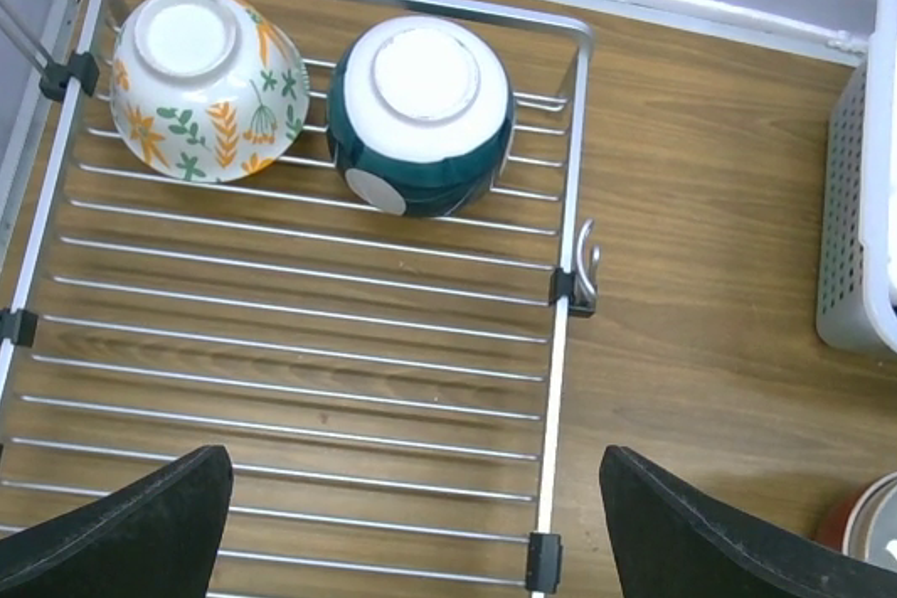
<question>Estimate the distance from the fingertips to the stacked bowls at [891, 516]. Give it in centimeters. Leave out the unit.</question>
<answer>32.9</answer>
